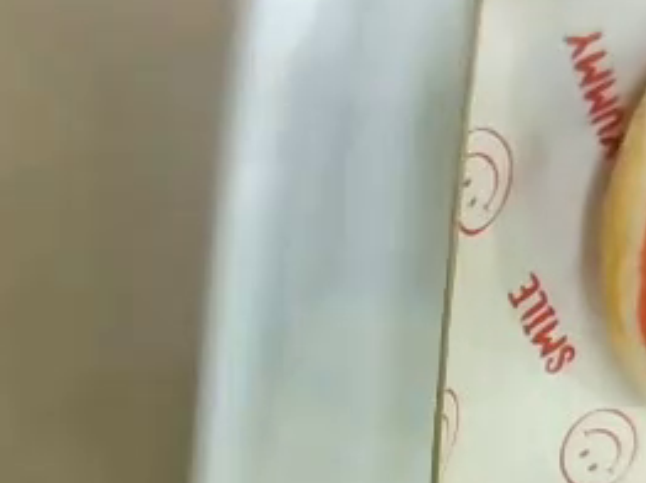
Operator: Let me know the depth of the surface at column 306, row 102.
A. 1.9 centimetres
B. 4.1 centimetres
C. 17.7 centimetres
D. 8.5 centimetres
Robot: C.
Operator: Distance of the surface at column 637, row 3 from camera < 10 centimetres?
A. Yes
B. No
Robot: B.
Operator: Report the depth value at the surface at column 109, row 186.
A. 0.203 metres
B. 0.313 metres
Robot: A.
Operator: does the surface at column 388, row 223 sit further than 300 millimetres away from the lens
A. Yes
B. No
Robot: B.
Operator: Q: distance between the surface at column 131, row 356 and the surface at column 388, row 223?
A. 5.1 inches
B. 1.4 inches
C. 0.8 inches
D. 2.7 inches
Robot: D.
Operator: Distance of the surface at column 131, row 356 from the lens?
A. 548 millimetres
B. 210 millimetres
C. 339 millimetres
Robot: B.
